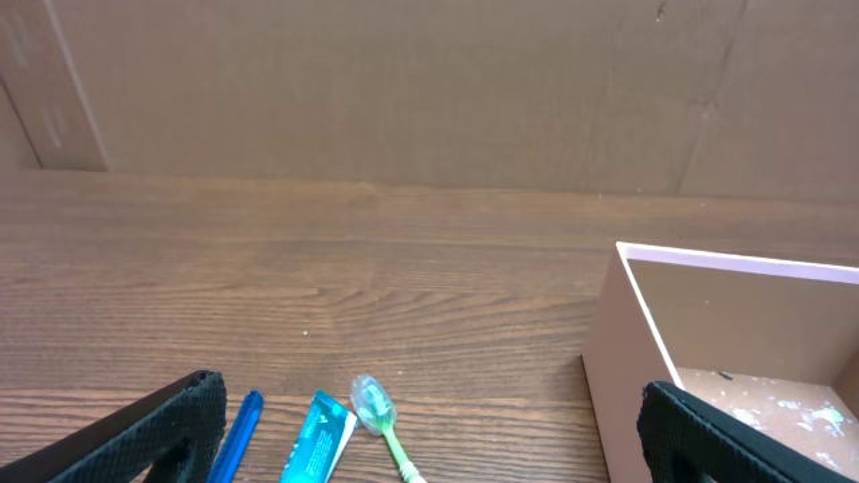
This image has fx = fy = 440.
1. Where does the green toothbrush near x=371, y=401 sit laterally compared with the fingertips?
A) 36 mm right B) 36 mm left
B
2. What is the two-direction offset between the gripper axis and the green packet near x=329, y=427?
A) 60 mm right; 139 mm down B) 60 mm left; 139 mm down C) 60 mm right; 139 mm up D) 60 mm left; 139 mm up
B
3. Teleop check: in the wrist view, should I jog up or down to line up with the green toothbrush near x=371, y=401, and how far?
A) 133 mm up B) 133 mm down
B
